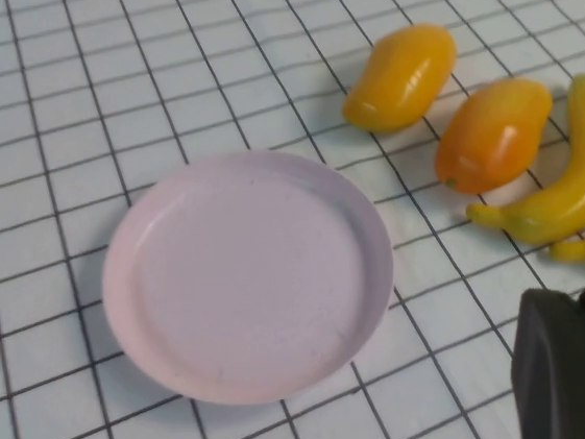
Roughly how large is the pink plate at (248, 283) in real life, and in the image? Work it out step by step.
Actual span ≈ 18.2 cm
Edges: (118, 341), (377, 212)
Apparent span = sqrt((377 - 118)^2 + (341 - 212)^2) = 289 px
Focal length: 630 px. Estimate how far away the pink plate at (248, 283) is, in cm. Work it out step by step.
Depth = focal length * actual span / apparent span = 630 * 18.2 / 289 = 39.7 cm
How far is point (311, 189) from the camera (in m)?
0.451
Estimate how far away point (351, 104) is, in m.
0.468
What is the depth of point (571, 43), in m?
0.543
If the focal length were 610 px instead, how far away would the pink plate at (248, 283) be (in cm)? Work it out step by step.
Depth = focal length * actual span / apparent span = 610 * 18.2 / 289 = 38.4 cm
